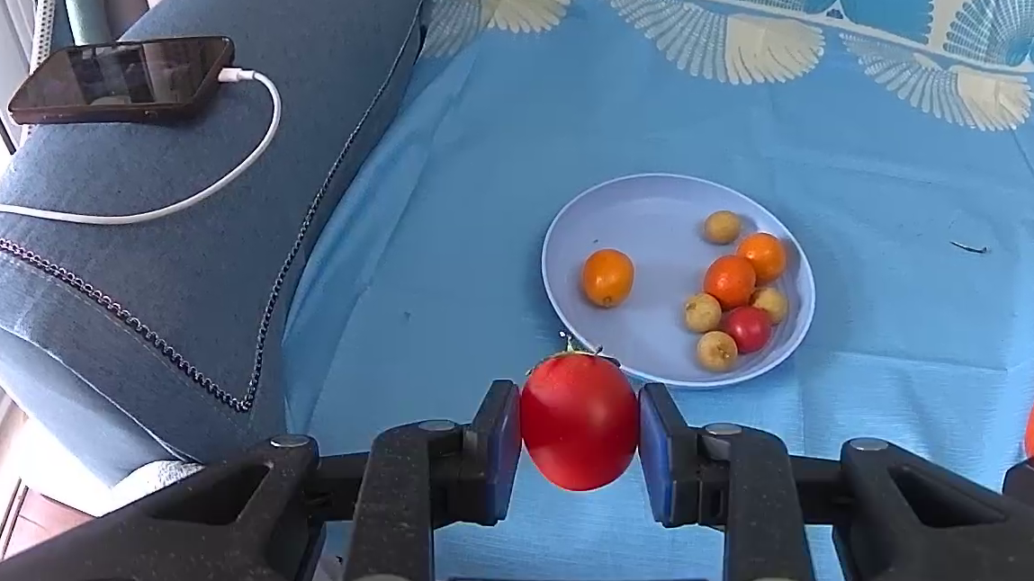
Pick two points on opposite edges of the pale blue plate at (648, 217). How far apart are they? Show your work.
Real size ≈ 19.7 cm
Edge pixels: (542, 253), (814, 308)
Apparent size = sqrt((814 - 542)^2 + (308 - 253)^2) = 278 px
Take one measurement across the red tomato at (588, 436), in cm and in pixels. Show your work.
Real size ≈ 3.1 cm
Edge pixels: (548, 359), (611, 480)
Apparent size = sqrt((611 - 548)^2 + (480 - 359)^2) = 136 px
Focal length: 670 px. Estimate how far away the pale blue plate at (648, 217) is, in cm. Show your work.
Distance = focal length * real size / apparent size = 670 * 19.7 / 278 = 47.5 cm
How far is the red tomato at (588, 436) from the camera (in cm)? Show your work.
Distance = focal length * real size / apparent size = 670 * 3.1 / 136 = 15.3 cm
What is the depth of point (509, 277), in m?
0.48
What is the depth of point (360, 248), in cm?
48.1
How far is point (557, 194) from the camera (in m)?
0.54
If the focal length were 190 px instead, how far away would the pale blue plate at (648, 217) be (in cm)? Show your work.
Distance = focal length * real size / apparent size = 190 * 19.7 / 278 = 13.5 cm
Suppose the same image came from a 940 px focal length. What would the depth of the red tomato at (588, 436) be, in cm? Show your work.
Distance = focal length * real size / apparent size = 940 * 3.1 / 136 = 21.4 cm
